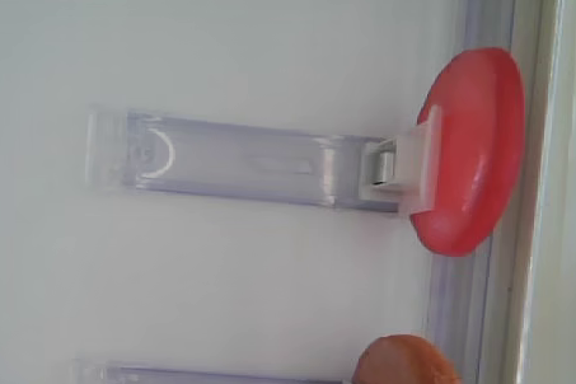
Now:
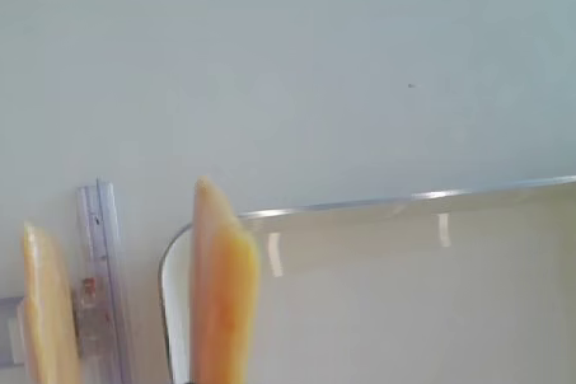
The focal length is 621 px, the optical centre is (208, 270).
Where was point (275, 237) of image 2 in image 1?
out of view
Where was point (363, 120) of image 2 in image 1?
out of view
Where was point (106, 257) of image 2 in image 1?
out of view
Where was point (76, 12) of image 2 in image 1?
out of view
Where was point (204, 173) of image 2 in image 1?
out of view
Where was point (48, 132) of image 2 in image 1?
out of view
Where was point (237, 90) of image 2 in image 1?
out of view
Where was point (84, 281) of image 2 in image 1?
out of view
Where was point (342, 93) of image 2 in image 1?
out of view
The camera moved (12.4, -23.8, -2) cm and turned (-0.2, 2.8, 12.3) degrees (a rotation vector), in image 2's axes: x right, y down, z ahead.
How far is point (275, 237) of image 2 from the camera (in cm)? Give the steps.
Match in image 1: out of view, so can't triangulate
Estimated depth ≈ 32.6 cm
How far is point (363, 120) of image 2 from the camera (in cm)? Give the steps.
Match in image 1: out of view, so can't triangulate
Estimated depth ≈ 32.8 cm
